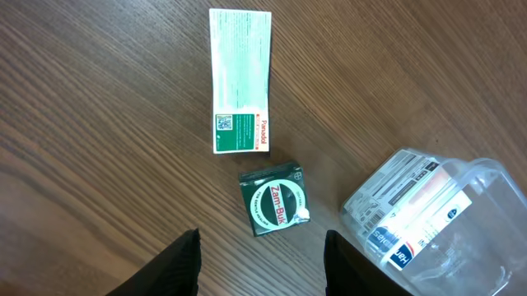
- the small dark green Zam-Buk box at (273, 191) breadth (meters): 0.06
